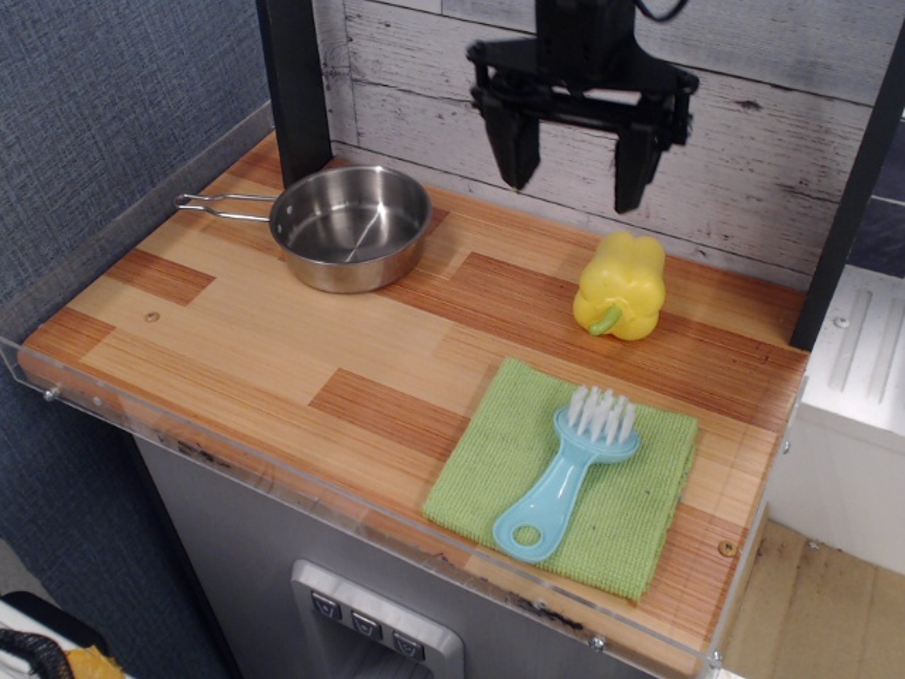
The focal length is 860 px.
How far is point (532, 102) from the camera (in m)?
0.386
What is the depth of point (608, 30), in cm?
34.9
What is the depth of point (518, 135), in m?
0.399
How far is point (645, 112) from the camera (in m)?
0.362
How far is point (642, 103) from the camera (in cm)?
36.2
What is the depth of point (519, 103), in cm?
39.0
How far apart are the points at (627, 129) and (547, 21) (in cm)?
5.5
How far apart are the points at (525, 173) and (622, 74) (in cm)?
7.7
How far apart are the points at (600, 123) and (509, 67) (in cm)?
4.7
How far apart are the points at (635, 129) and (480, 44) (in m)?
0.083
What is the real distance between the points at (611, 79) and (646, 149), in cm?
3.2
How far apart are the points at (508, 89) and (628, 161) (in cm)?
6.3
